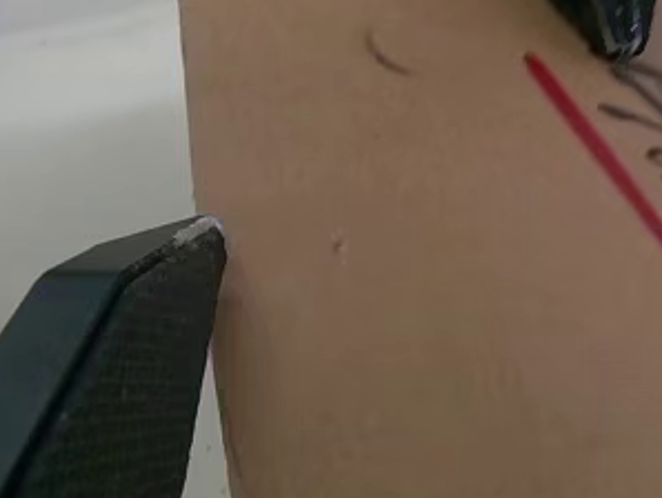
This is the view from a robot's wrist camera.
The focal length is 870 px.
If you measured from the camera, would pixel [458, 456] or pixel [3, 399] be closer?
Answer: Pixel [3, 399]
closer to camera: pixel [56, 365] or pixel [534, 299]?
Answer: Pixel [56, 365]
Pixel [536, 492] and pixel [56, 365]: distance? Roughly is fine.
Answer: 2 inches
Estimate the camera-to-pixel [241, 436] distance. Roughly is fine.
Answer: 4 inches
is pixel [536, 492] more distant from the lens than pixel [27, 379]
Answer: Yep
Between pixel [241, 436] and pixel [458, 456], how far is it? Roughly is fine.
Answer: 1 inch
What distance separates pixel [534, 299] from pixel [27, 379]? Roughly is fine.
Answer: 3 inches
